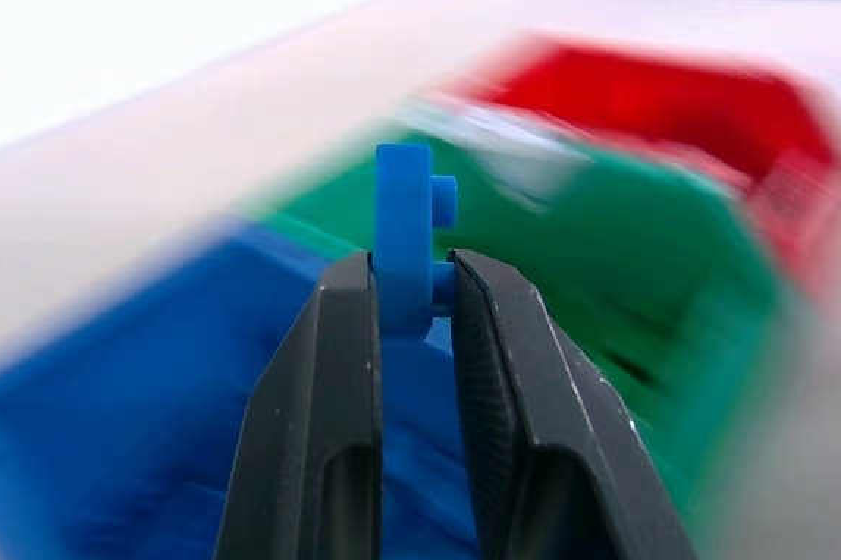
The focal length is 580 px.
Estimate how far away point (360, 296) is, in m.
0.08
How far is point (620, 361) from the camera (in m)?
0.23
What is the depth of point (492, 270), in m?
0.09
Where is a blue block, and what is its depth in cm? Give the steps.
Pixel: (405, 233)
Opposite edges: (412, 337), (416, 142)
Apparent span = √((416 - 412)² + (337 - 142)²) = 195 px
Physical span ≈ 3.3 cm
Depth = focal length × physical span / apparent span = 580 × 3.3 / 195 = 9.8 cm
